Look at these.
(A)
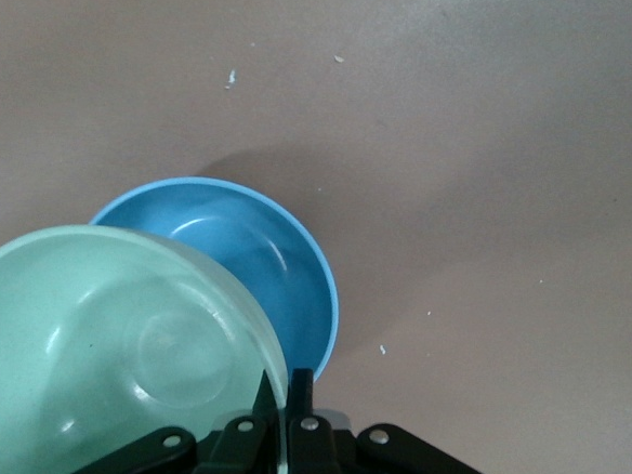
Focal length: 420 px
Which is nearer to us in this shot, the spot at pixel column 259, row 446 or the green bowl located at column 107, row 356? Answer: The spot at pixel column 259, row 446.
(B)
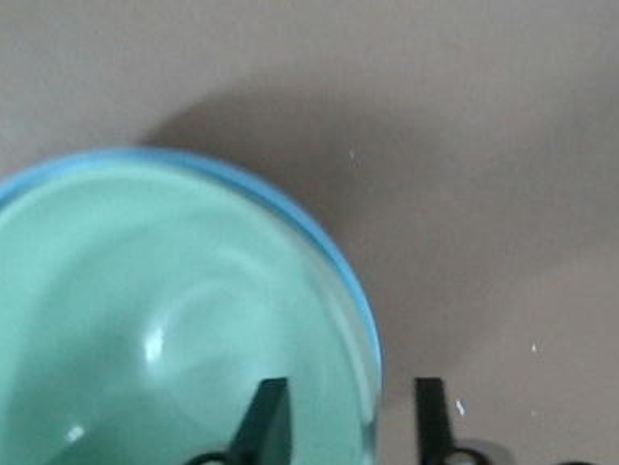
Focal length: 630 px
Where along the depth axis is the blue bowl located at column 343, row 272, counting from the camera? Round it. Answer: 8 inches.
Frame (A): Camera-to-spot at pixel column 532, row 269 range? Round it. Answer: 10 inches.
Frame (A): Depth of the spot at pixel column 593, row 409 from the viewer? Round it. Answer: 11 inches.
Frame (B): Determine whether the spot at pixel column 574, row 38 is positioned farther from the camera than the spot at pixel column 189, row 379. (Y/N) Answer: N.
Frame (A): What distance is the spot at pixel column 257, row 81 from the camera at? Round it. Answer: 9 inches.
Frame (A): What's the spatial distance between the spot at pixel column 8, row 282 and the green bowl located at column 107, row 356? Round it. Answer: 2 inches.
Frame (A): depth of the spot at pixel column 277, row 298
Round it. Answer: 9 inches.
